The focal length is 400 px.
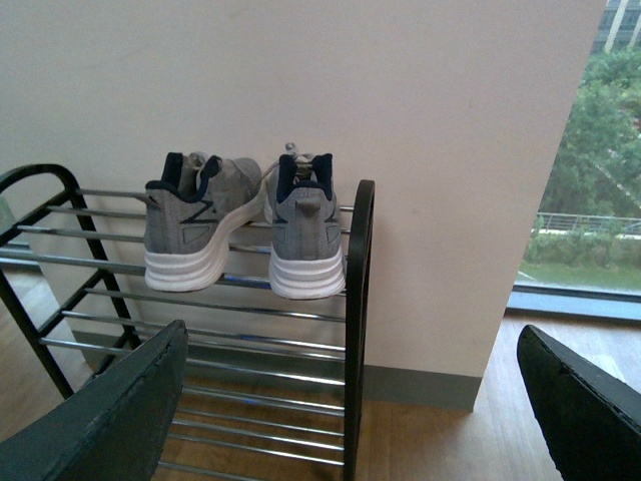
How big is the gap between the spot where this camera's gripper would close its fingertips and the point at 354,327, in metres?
0.315

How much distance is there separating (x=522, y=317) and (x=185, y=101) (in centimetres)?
107.8

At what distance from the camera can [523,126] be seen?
508mm

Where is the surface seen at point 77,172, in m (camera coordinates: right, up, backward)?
(-0.392, 0.117, -0.637)

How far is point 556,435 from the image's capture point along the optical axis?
0.085 meters

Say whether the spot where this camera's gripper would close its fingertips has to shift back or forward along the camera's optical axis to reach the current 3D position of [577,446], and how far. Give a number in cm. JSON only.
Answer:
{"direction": "back", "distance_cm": 2.1}

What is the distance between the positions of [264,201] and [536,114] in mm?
358

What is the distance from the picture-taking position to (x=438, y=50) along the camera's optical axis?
0.473 metres

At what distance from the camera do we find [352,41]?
1.573 ft

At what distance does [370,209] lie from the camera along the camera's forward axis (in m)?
0.411

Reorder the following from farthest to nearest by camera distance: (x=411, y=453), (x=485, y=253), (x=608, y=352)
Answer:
(x=608, y=352), (x=411, y=453), (x=485, y=253)

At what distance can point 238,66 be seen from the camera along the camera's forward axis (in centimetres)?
51.4

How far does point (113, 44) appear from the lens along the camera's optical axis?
1.710ft

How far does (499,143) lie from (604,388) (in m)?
0.509

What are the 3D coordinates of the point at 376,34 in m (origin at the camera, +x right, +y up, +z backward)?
(0.066, 0.251, -0.472)

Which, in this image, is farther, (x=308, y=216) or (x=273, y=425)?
(x=273, y=425)

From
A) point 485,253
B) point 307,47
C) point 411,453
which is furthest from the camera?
point 411,453

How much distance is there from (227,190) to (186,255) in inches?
3.24

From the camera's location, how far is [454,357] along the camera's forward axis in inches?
28.67

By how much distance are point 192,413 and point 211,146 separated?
61.5cm

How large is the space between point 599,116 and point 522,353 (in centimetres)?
99.7

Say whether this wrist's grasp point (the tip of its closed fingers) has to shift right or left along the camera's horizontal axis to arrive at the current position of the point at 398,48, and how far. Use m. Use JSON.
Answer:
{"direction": "right", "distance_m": 0.085}

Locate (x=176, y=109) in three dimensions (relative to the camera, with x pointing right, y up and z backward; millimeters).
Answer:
(-203, 191, -558)

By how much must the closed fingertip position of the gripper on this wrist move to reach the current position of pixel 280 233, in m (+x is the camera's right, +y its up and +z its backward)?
(-0.048, 0.034, -0.300)

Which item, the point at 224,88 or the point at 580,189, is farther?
the point at 580,189

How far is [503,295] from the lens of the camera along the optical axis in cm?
63.8

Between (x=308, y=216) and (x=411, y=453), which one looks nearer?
(x=308, y=216)
